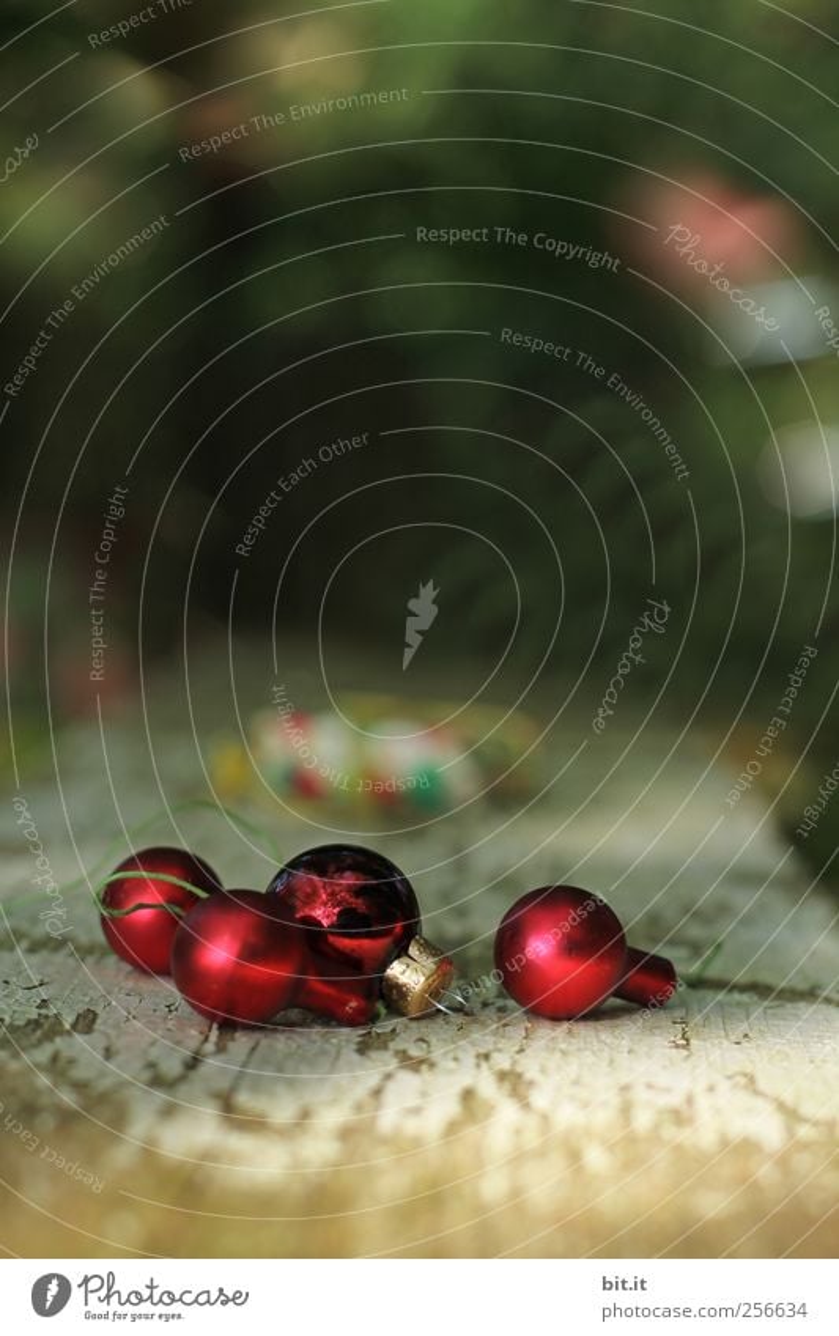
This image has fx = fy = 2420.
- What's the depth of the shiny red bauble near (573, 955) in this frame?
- Roughly 389 millimeters
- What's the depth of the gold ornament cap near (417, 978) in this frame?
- Roughly 395 millimeters
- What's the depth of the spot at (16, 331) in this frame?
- Roughly 620 millimeters
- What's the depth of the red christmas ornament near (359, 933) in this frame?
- Roughly 396 millimeters
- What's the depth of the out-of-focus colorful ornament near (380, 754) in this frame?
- Roughly 532 millimeters
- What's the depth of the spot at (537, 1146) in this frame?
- Roughly 364 millimeters
